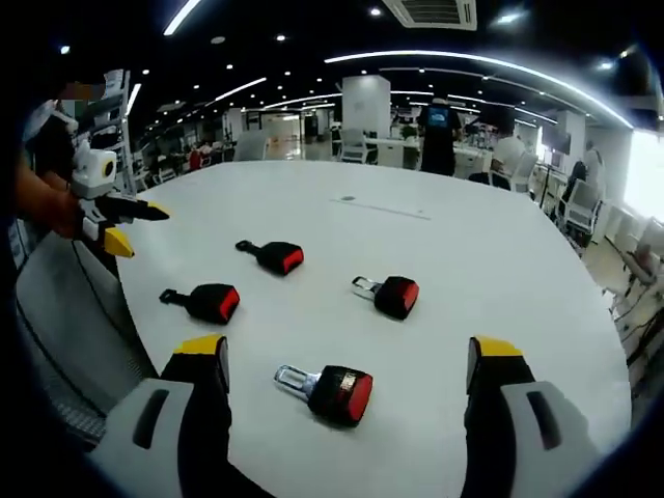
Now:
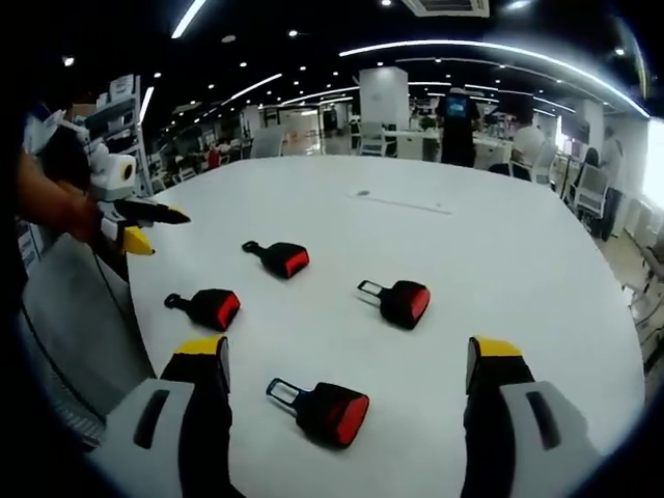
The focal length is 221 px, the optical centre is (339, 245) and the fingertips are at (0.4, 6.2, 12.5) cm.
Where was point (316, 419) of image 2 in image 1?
[325, 401]
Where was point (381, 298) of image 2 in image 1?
[374, 292]
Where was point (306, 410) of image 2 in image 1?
[314, 393]
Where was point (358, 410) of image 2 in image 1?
[364, 388]
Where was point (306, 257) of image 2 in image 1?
[301, 256]
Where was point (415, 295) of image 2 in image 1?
[406, 288]
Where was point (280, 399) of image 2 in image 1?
[289, 385]
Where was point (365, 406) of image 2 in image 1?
[370, 385]
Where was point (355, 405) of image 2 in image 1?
[361, 384]
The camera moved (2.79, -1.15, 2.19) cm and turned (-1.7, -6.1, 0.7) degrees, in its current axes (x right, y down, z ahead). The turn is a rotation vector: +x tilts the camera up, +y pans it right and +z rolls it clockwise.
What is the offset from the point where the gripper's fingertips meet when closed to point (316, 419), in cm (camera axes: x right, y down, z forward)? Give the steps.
Match in image 1: (325, 401)
Lens distortion: too large to triangulate
Depth by eye ≈ 13.1 cm
Right of the camera ≈ -1.8 cm
Down from the camera ≈ 13.6 cm
Offset = (right, down, depth) − fingertips = (-1.8, 13.6, 13.1) − (0.4, 6.2, 12.5) = (-2.2, 7.4, 0.6) cm
If I closed now, would that point be between the fingertips? no
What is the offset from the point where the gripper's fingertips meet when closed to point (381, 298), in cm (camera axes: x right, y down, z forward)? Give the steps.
Match in image 1: (374, 292)
Lens distortion: small
Corrected for the turn = (374, 292) rotated by (1.7, 6.1, -0.7) degrees = (399, 286)
Shift in x = 399 − 381 = 18 px
Pixels from centre = 399 − 339 = 60 px
Depth = (focal length × move right − pixels from centre × move ahead) / shift = (221 × 2.79 − 60 × 2.19) / 18 = (616.59 − 131.4) / 18 = 485.19 / 18 = 27.0 cm
Right of the camera ≈ 5.3 cm
Down from the camera ≈ 6.7 cm
Offset = (right, down, depth) − fingertips = (5.3, 6.7, 27.0) − (0.4, 6.2, 12.5) = (4.9, 0.5, 14.5) cm
If I closed now, would that point be between the fingertips? no
